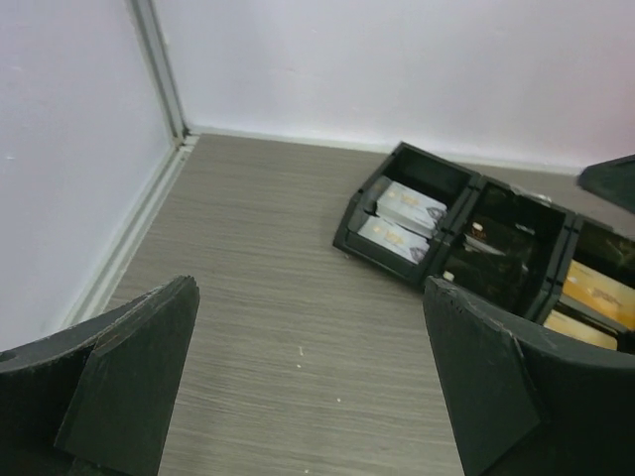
Please tell me the depth of the spot at column 305, row 254 as seen from the camera. Give it in inches. Reply in plain English. The range from the camera to the spot at column 305, row 254 is 20 in.
So which is further, the spot at column 142, row 404 or the spot at column 210, row 83? Reply in plain English. Of the spot at column 142, row 404 and the spot at column 210, row 83, the one with the larger depth is the spot at column 210, row 83.
Is the spot at column 137, row 109 located more distant from the camera compared to the spot at column 403, row 358? Yes
What's the depth of the spot at column 211, row 180 in this frame (inches)? Reply in plain English. The estimated depth of the spot at column 211, row 180 from the camera is 24 in.
What depth would a depth sensor at the camera report for the spot at column 409, row 179 (inches)? Reply in plain English. The distance between the camera and the spot at column 409, row 179 comes out to 23 in.
How far are the spot at column 409, row 179 and the spot at column 211, row 180 from each other (inches)? Reply in plain English. Straight-line distance, the spot at column 409, row 179 to the spot at column 211, row 180: 12 in.
